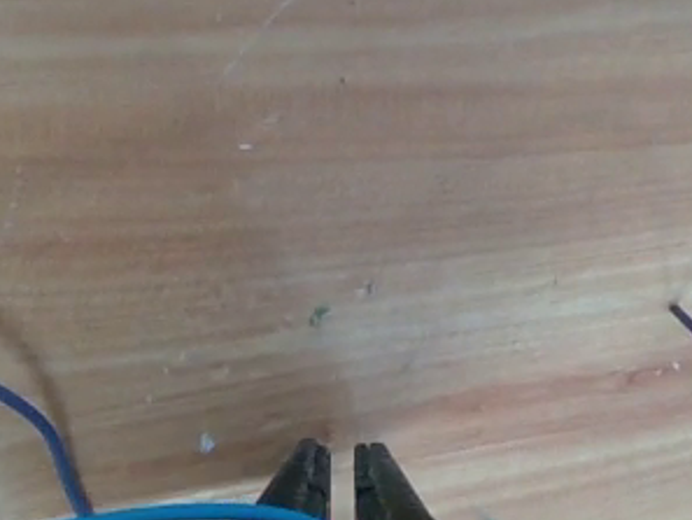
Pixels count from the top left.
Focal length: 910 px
depth reading for the spot at (378, 3): 12.9 cm
depth of the spot at (401, 453): 15.9 cm
the spot at (387, 276) depth from viewpoint: 14.5 cm
distance camera to the spot at (613, 441): 18.2 cm
sensor-to-spot at (87, 287) distance: 12.5 cm
distance camera to the spot at (43, 467): 13.1 cm
distance from camera to the spot at (378, 364): 15.0 cm
